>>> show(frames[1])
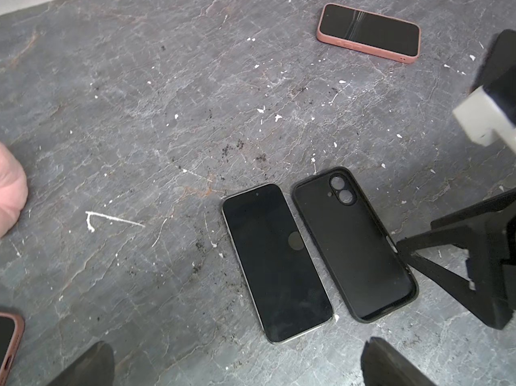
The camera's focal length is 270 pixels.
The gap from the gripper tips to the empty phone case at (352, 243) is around 23.3 centimetres.
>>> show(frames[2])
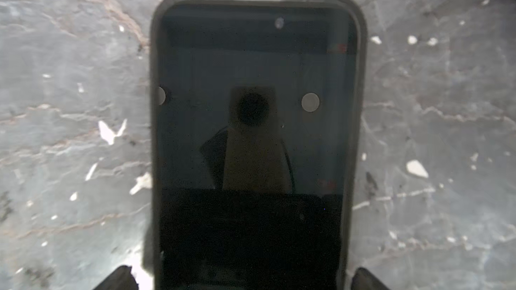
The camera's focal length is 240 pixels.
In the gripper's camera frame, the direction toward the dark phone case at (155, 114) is up.
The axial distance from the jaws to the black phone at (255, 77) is 3.0 centimetres.
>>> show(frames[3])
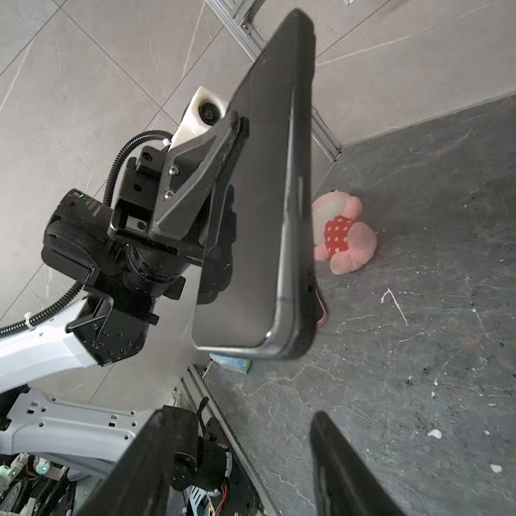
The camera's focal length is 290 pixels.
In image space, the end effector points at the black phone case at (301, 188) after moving up.
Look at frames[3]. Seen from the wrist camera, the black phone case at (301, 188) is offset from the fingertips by 1.9 centimetres to the right.
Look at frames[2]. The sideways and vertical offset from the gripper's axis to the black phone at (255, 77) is 0.3 centimetres to the right and 6.8 centimetres up.
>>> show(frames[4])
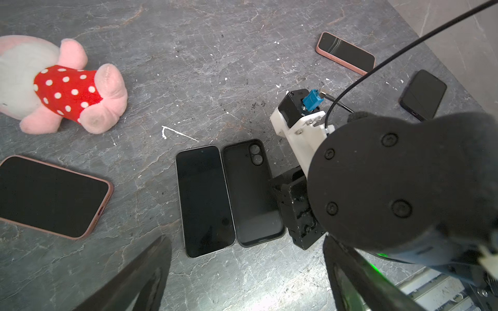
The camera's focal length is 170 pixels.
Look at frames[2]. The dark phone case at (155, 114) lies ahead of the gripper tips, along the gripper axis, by 2.6 centimetres.
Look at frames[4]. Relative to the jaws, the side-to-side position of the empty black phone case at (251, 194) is 0.6 centimetres to the right.
